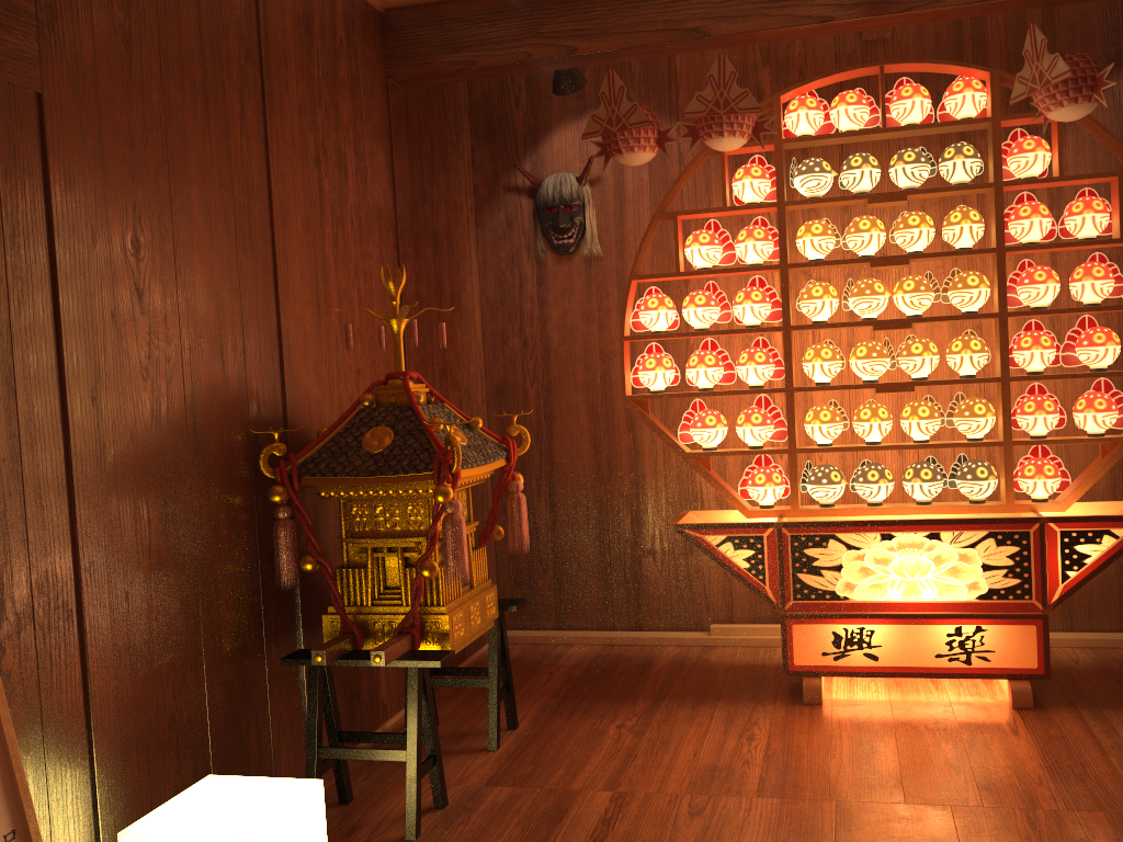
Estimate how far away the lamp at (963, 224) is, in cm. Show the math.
Edges: (962, 204), (962, 248)
Physical size: about 15.5 cm
Apparent size = 248 - 204 = 44 px
Focal length: about 970 px
Depth = focal length * physical size / apparent size = 970 * 15.5 / 44 = 341.7 cm
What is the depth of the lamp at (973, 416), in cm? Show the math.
Edges: (950, 402), (991, 429)
Physical size: about 17.2 cm
Apparent size = sqrt((991 - 950)^2 + (429 - 402)^2) = 49 px
Depth = focal length * physical size / apparent size = 970 * 17.2 / 49 = 340.5 cm
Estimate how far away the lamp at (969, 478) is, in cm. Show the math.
Edges: (953, 463), (993, 491)
Physical size: about 17.4 cm
Apparent size = sqrt((993 - 953)^2 + (491 - 463)^2) = 49 px
Depth = focal length * physical size / apparent size = 970 * 17.4 / 49 = 344.4 cm
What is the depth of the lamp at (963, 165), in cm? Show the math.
Edges: (938, 165), (983, 164)
Physical size: about 15.8 cm
Apparent size = sqrt((983 - 938)^2 + (165 - 164)^2) = 45 px
Depth = focal length * physical size / apparent size = 970 * 15.8 / 45 = 340.6 cm
